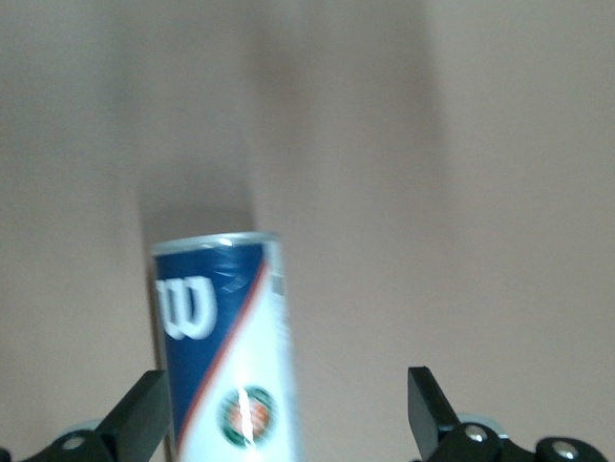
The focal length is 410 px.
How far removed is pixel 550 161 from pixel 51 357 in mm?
373

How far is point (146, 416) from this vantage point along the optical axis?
0.426 ft

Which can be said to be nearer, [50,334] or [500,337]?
[50,334]

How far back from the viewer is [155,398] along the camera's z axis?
138 mm

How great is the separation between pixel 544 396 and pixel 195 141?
317 millimetres

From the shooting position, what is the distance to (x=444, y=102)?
0.30 metres

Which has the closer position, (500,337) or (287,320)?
(287,320)

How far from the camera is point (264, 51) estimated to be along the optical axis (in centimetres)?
29.0

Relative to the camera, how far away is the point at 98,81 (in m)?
0.27

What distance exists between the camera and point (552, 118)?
31.1 centimetres

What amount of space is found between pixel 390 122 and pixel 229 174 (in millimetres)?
122

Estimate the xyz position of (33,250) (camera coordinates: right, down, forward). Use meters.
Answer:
(-0.171, 0.012, 0.254)

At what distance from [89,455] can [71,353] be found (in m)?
0.18

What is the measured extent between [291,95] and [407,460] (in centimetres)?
27.4

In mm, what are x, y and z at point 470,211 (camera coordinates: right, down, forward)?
(120, -14, 296)

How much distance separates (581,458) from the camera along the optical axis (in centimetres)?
9.1

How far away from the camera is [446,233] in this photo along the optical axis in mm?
292

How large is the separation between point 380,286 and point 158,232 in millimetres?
155

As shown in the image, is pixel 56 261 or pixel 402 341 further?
pixel 402 341

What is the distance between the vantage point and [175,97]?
0.920 ft

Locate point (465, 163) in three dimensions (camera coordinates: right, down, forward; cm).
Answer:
(11.7, -5.0, 29.8)
